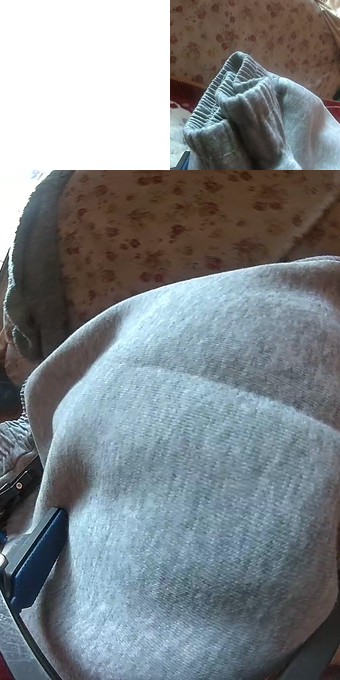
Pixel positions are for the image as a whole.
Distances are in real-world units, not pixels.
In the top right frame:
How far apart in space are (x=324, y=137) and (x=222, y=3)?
45.6cm

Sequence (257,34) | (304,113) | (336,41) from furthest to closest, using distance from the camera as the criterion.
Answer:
(336,41), (257,34), (304,113)

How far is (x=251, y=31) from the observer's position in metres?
0.48

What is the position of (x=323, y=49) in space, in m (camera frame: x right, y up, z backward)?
(0.305, 0.170, -0.606)

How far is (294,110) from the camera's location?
4.95 inches

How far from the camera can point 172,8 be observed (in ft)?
1.19

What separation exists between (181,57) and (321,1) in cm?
66.9

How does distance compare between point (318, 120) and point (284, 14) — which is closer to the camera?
point (318, 120)

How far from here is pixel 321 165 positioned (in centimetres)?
12.4

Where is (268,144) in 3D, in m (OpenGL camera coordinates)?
(0.007, -0.029, -0.068)

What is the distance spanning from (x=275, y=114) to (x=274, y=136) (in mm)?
13

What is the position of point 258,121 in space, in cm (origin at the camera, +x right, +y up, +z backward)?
(0.2, -1.7, -6.9)

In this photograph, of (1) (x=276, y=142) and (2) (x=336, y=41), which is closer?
(1) (x=276, y=142)

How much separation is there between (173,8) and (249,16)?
24.7 centimetres

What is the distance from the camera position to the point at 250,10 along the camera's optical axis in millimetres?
466

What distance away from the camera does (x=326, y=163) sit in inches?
4.96

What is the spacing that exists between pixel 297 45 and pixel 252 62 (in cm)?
48.8

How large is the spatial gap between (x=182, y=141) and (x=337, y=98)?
0.69m

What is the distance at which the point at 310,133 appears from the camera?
0.12m

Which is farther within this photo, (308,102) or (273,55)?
(273,55)

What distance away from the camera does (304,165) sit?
0.363 feet

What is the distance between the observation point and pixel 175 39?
36.7 centimetres

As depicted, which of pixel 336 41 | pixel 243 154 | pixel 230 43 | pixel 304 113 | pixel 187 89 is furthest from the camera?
pixel 336 41
